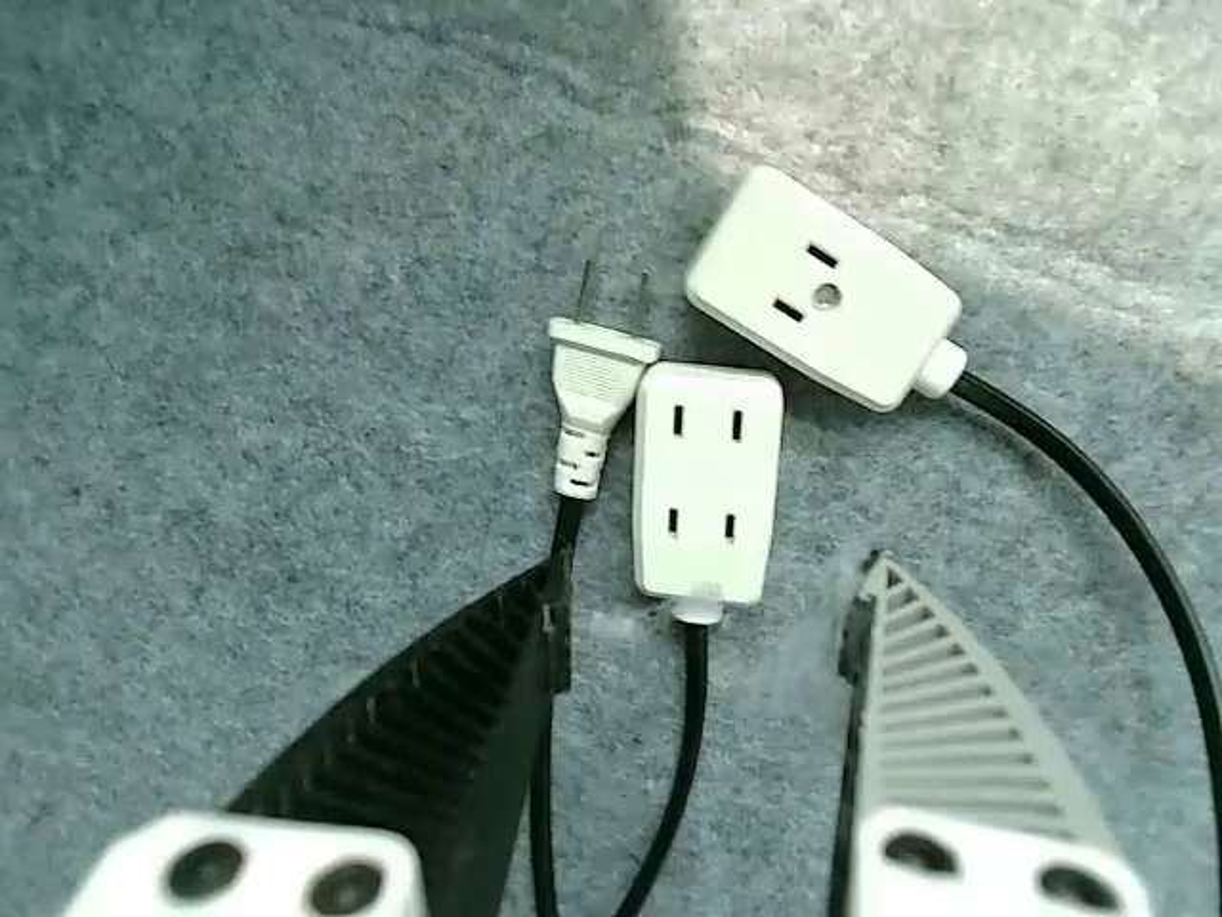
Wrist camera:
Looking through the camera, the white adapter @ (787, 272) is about 6.5 inches away.
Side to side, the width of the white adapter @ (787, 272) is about 1.1 inches.
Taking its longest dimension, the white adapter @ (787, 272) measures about 2.2 inches.
